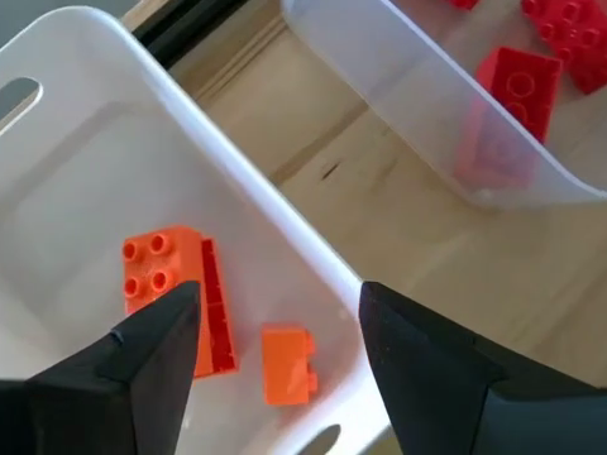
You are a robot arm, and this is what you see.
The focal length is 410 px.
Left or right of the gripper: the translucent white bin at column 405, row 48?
Easy: right.
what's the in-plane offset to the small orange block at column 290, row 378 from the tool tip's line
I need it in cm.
Adjust 0.7 cm right and 6.6 cm down.
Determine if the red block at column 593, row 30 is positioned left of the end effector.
No.
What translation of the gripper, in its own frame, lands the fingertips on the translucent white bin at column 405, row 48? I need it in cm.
Move the gripper 5.1 cm right, 6.8 cm up and 8.0 cm forward.
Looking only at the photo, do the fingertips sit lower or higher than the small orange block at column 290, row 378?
In the photo, the fingertips appear higher than the small orange block at column 290, row 378.
